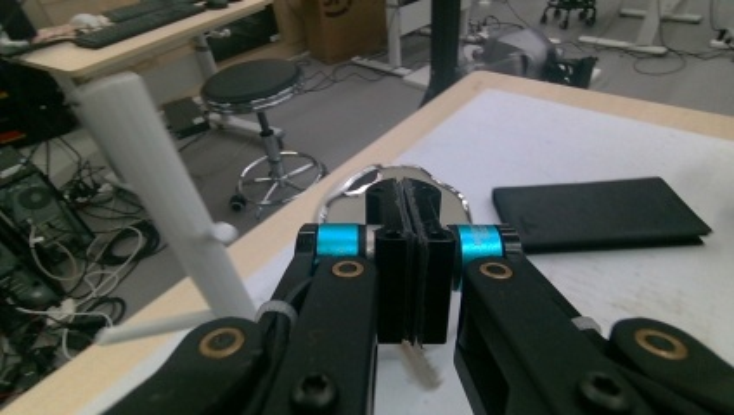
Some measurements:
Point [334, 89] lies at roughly 2.39 m from the camera.
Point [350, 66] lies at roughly 2.70 m from the camera.
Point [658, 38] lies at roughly 2.70 m from the camera.
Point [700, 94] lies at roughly 2.05 m from the camera.
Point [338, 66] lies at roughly 2.73 m from the camera.
